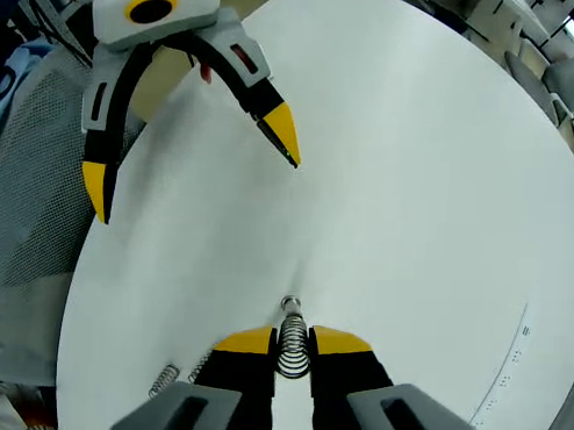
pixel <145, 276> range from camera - 213 millimeters.
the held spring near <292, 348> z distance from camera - 100 millimeters.
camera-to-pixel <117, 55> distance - 107 millimeters.
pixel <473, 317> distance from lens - 212 millimeters.
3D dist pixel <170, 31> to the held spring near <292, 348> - 184 millimeters.
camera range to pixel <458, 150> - 248 millimeters.
